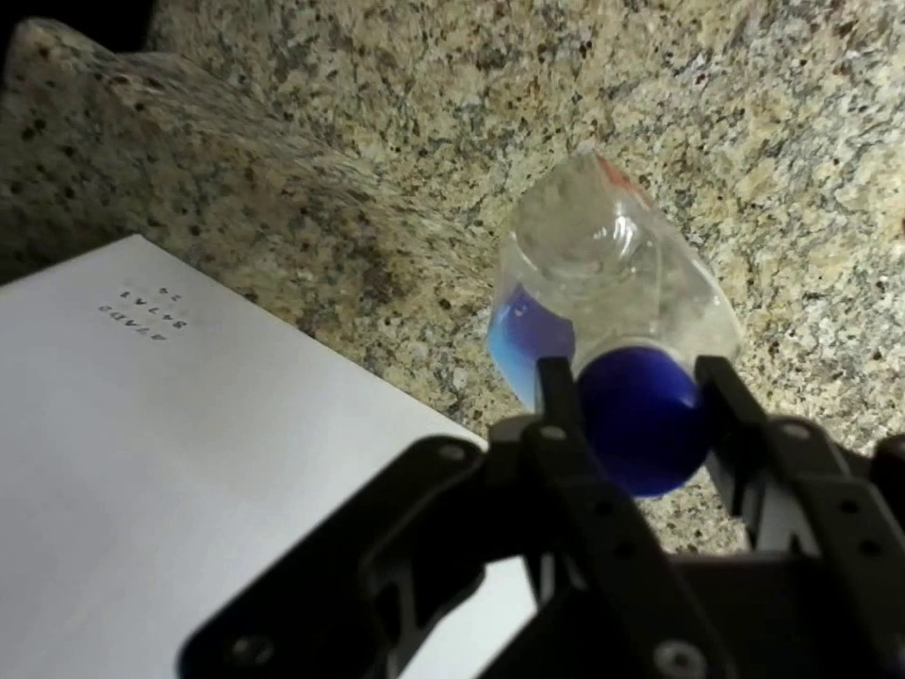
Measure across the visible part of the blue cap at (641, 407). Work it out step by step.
Actual span ≈ 3.4 cm
Opposite edges: (630, 346), (658, 494)
Apparent span = sqrt((658 - 630)^2 + (494 - 346)^2) = 151 px
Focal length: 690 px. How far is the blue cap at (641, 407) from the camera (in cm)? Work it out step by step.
Depth = focal length * actual span / apparent span = 690 * 3.4 / 151 = 15.5 cm
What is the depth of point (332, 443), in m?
0.36
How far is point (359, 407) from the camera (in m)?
0.40
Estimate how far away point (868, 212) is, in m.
0.46
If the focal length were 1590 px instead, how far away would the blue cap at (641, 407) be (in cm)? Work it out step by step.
Depth = focal length * actual span / apparent span = 1590 * 3.4 / 151 = 35.8 cm
